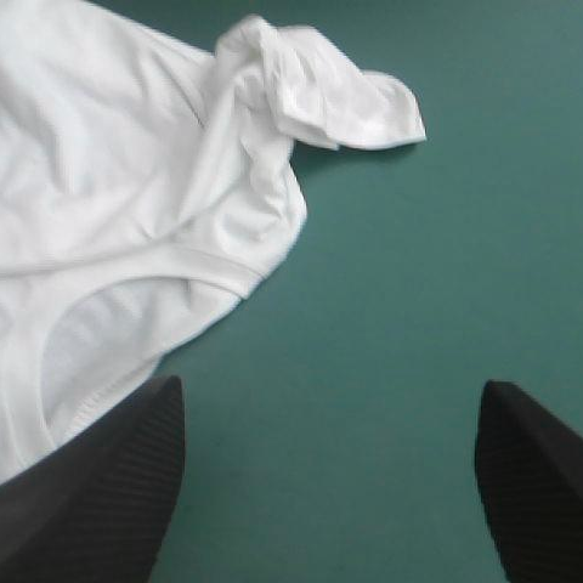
<question>Vertical offset of the bunched sleeve at [316, 96] w.r.t. gripper axis, gripper frame.</question>
<answer>Around 3.5 cm up, I think.</answer>
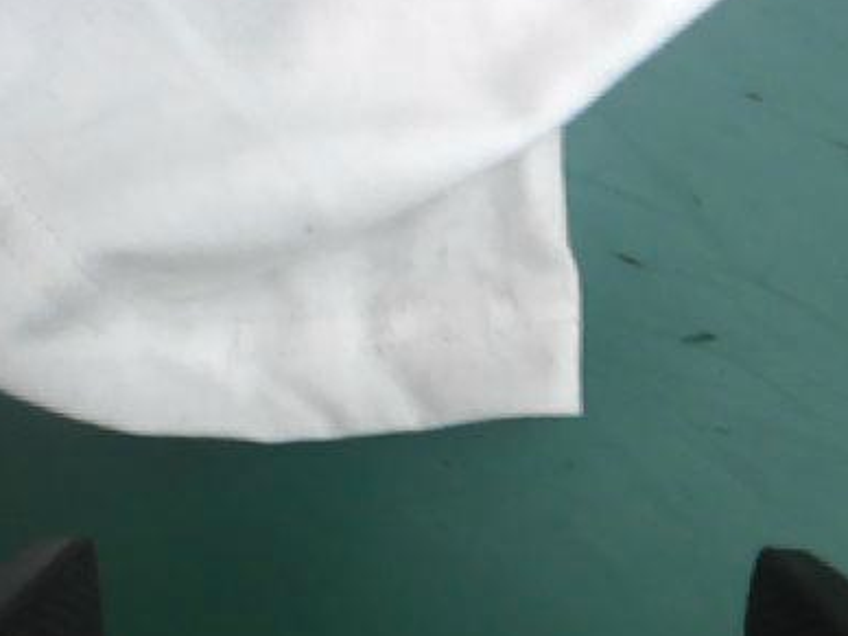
<question>Vertical offset of the T-shirt at [217, 127] w.r.t. gripper axis, gripper frame.</question>
<answer>Around 4.4 cm up, I think.</answer>
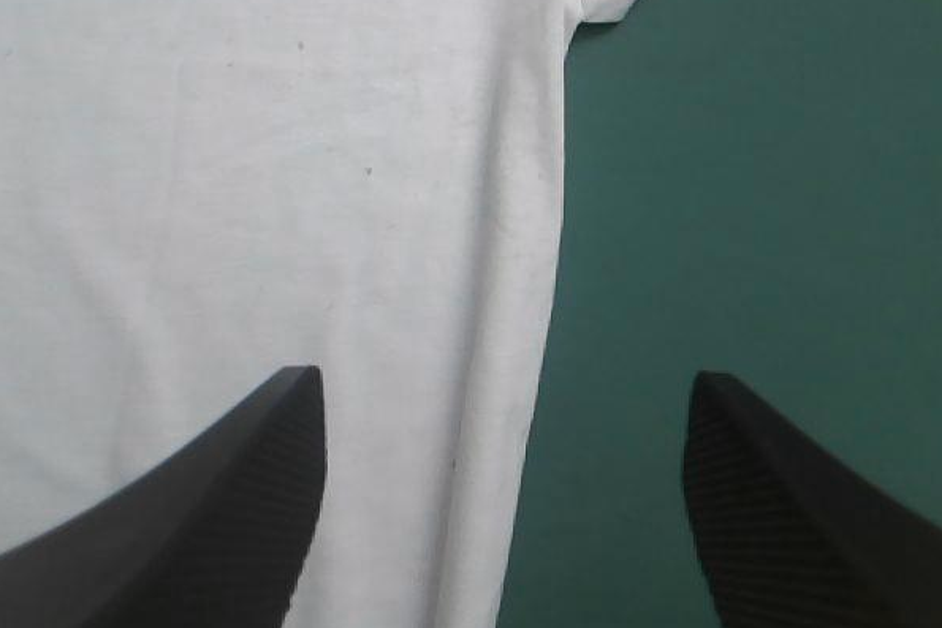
<question>Vertical offset of the T-shirt at [263, 114] w.r.t. gripper axis, gripper frame.</question>
<answer>Around 0.9 cm up, I think.</answer>
